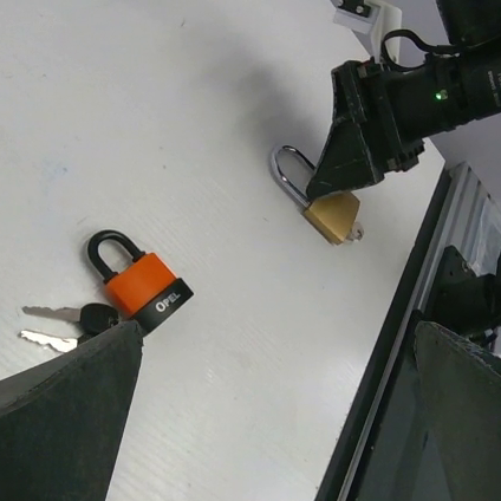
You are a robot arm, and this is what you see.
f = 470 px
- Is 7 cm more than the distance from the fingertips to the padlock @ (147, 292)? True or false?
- false
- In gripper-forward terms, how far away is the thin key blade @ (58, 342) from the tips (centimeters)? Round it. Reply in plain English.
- The forward distance from the fingertips along the gripper's axis to the thin key blade @ (58, 342) is 6 cm.
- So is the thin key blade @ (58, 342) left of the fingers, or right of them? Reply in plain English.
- With respect to the fingers, the thin key blade @ (58, 342) is located on the left.
